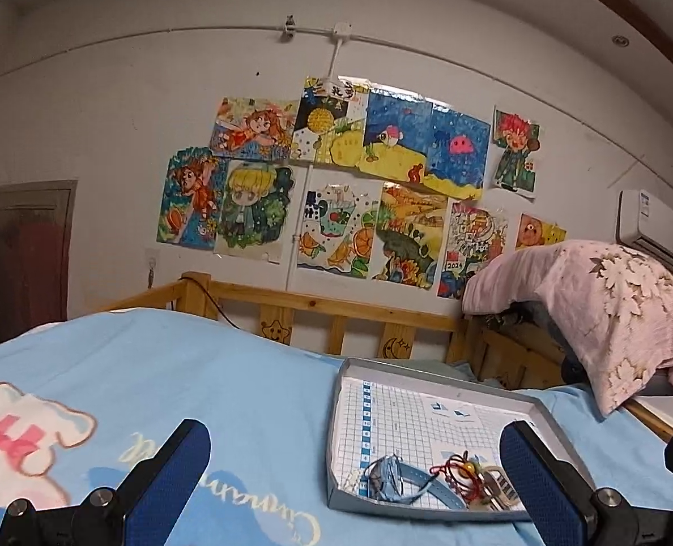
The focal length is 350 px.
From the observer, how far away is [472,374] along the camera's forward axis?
1201 mm

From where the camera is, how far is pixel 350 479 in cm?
31.6

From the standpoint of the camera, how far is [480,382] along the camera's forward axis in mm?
1184

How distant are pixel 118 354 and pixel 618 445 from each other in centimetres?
74.5

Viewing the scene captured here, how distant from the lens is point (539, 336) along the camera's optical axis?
2.958ft

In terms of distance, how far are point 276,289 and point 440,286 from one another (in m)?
0.62

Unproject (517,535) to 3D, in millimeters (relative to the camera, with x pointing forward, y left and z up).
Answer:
(251, -190, -269)

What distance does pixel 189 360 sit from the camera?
38.2 centimetres

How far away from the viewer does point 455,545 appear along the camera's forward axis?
24.4 centimetres

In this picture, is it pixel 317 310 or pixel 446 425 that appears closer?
pixel 446 425

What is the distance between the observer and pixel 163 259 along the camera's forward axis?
4.059ft

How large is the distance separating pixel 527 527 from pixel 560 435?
0.673 feet

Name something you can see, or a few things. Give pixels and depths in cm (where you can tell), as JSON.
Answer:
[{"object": "pink floral quilt", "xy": [610, 304], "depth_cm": 57.5}, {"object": "red cord bracelet", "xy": [455, 473]}, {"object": "wall", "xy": [346, 172], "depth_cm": 124.7}, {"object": "grey tray", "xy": [341, 388]}, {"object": "blue watch", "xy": [395, 476], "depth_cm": 29.1}, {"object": "wooden bed rail", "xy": [339, 315], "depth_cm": 124.2}]

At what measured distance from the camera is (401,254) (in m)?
1.28

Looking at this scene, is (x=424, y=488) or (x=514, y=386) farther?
(x=514, y=386)

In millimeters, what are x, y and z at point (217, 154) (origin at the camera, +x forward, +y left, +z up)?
(1213, 447, 456)

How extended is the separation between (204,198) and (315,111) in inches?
20.46

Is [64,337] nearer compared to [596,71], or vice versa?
[64,337]
